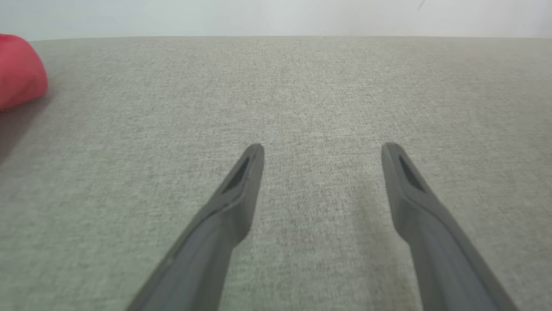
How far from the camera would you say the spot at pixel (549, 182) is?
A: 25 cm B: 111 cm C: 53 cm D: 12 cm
D
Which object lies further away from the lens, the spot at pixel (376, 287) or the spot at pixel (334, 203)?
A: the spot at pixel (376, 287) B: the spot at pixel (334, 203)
B
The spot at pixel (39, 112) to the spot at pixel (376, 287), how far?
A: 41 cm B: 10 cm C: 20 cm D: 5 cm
C
